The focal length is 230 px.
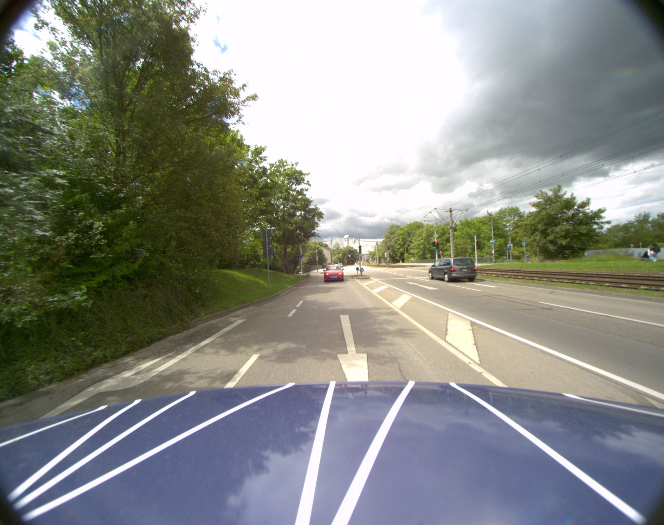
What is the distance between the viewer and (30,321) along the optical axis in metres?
3.60

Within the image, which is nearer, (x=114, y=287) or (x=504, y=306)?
(x=114, y=287)

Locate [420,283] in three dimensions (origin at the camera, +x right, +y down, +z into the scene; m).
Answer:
(5.99, 1.29, 15.96)

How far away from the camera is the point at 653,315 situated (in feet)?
20.1

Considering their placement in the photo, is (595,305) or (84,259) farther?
(595,305)

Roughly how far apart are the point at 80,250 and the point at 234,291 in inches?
339

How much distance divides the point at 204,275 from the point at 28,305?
13.5ft

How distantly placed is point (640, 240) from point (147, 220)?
78.9 m

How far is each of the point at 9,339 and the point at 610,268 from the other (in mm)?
27600

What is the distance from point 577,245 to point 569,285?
903 inches

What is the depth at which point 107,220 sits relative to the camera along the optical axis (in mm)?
5751

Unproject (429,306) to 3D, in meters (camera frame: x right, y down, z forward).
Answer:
(3.37, 1.45, 8.16)

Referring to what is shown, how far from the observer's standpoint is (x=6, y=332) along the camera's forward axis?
3264 millimetres

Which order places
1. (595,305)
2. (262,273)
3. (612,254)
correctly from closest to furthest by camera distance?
(595,305) < (262,273) < (612,254)

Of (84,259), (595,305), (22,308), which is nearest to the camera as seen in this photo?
(22,308)

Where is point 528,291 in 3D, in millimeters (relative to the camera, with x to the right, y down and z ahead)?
(9090, 1227, 10853)

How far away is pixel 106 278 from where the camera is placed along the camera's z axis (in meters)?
4.89

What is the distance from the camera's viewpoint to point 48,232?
4.40 meters

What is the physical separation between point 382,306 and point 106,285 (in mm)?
7715

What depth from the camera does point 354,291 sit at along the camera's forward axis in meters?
13.6

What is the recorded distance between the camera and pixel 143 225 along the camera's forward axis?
6136mm

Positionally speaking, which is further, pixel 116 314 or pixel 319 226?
pixel 319 226

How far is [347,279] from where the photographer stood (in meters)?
23.4
